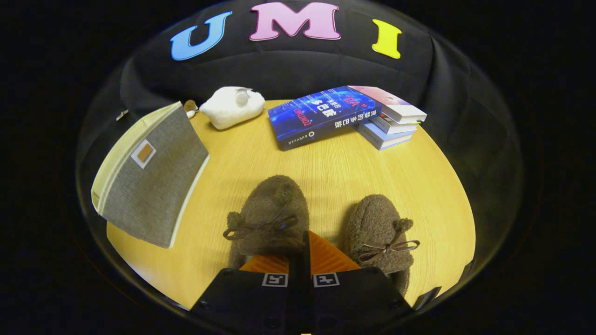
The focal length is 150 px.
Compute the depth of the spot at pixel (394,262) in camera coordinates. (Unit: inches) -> 4.1 in
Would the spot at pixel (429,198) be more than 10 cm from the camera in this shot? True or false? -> True
